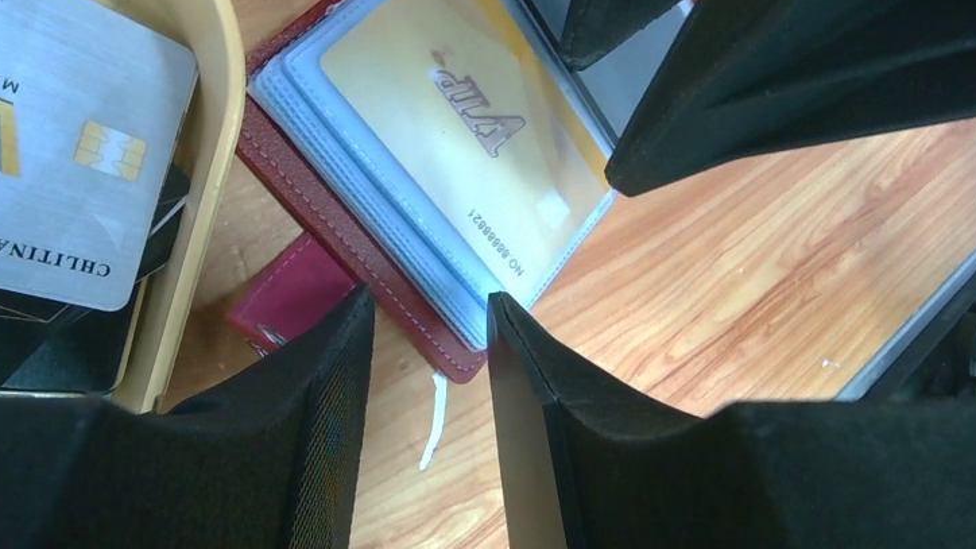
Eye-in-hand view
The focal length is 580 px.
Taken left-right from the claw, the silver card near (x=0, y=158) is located 3 inches to the left.
